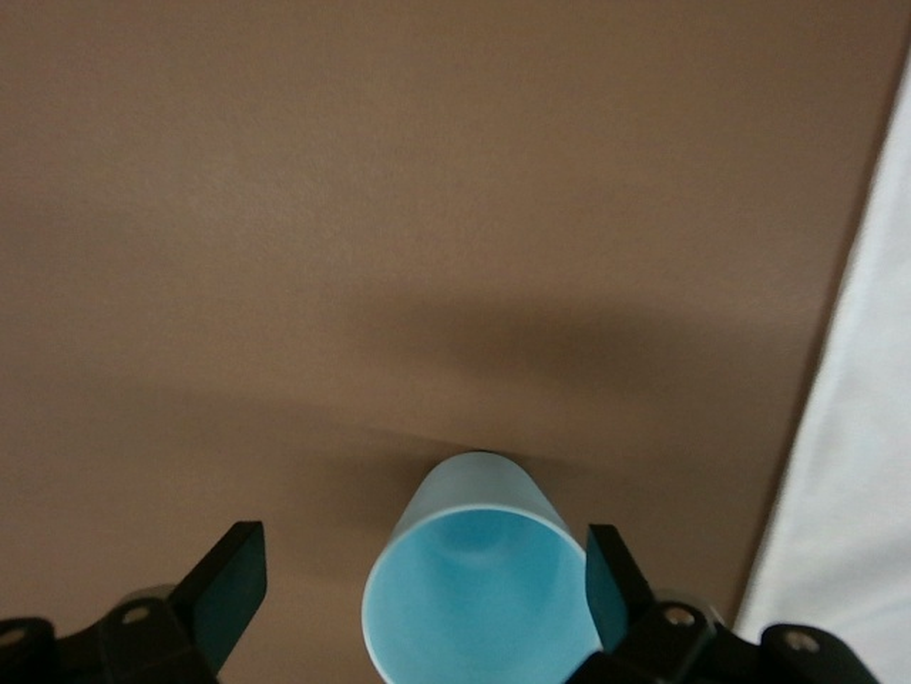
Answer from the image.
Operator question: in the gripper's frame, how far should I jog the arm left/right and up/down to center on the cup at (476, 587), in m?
0.017 meters to the right / 0.046 meters down.

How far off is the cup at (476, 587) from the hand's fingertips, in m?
Approximately 0.082 meters.

